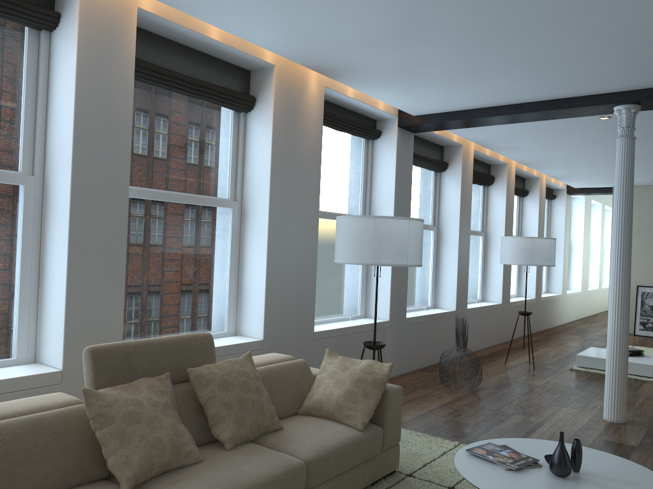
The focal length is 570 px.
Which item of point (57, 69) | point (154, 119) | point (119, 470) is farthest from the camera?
point (154, 119)

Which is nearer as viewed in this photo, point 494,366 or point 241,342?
point 241,342

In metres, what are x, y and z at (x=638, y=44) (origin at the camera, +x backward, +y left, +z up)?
(-3.97, -2.19, 1.40)

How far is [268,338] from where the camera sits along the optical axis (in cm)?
482

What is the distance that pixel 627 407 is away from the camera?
569 cm

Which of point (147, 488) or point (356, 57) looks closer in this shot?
point (147, 488)

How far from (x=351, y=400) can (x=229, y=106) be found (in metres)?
2.67

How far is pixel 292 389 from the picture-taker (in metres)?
3.68

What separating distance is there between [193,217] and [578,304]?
38.2 ft

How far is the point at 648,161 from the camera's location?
338 inches

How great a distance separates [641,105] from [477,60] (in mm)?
1829

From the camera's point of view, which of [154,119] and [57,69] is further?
[154,119]

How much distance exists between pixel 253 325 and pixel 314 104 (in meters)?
2.09

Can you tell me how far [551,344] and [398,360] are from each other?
422 centimetres

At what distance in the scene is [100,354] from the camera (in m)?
2.77

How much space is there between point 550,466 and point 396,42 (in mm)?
2959

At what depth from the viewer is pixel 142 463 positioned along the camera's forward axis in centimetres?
250

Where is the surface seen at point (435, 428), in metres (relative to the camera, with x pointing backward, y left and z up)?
(-4.74, -0.91, -1.54)

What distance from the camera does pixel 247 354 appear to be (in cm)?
343

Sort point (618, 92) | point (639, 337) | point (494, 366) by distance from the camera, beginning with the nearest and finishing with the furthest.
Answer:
point (618, 92) → point (494, 366) → point (639, 337)

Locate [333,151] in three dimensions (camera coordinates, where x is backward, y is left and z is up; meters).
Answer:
(-6.12, -0.08, 1.01)

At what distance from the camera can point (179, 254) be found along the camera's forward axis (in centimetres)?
446

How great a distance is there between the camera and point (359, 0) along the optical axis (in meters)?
3.46
